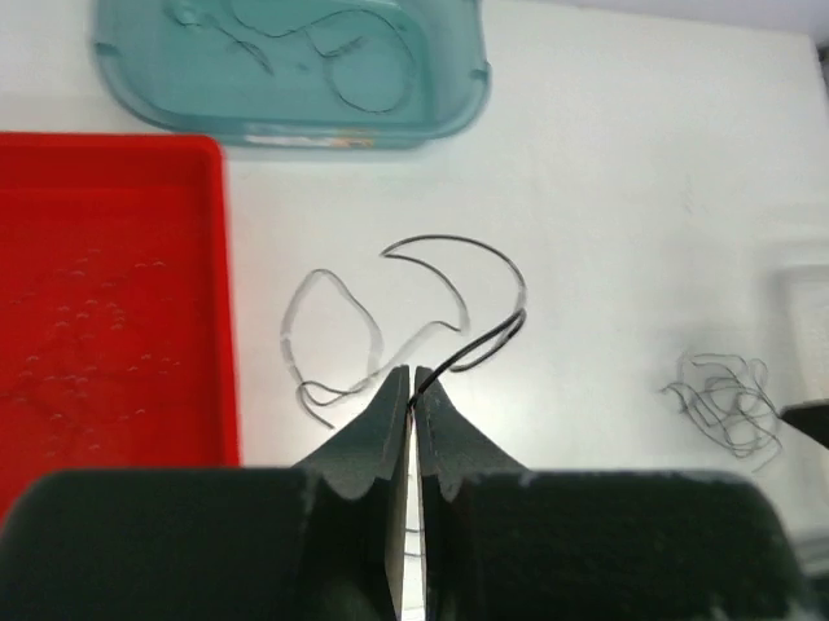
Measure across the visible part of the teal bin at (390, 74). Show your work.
True size ≈ 36.3 cm
Edges: (101, 73), (490, 73)
Size in pixels = 490 - 101 = 389 px
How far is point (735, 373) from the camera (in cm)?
62.6
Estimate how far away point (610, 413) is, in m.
0.575
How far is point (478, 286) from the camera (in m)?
0.566
